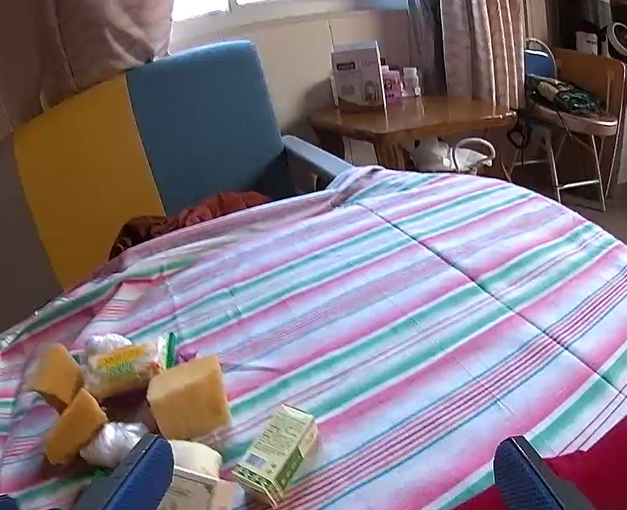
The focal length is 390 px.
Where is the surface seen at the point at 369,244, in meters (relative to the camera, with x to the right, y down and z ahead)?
(0.077, -0.014, 0.530)

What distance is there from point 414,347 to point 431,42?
1.46 metres

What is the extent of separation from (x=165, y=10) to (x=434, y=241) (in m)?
1.02

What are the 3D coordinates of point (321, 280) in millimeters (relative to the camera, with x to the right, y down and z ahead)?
(10, 32, 475)

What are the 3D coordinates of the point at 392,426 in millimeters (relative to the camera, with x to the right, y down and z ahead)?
(63, 134, 279)

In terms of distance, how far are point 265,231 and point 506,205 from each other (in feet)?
1.30

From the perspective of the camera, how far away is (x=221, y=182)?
1.05 m

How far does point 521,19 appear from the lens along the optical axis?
1.26m

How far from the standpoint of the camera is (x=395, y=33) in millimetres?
1374

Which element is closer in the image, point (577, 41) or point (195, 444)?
point (195, 444)

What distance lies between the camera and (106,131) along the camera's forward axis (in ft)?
3.02

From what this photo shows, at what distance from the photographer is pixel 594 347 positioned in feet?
0.98

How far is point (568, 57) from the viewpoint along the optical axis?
1493mm

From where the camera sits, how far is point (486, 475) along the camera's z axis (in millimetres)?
223

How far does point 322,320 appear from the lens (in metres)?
0.41

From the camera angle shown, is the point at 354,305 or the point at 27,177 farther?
the point at 27,177

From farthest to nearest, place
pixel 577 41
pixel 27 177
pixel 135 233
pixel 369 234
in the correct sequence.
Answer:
pixel 577 41 > pixel 27 177 > pixel 135 233 > pixel 369 234

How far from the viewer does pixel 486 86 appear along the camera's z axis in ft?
4.31

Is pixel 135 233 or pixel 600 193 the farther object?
pixel 600 193

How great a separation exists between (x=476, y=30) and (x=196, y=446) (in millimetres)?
1581

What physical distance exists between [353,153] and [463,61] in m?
0.63

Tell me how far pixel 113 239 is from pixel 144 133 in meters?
0.30

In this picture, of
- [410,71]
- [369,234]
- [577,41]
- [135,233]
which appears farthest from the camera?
[577,41]
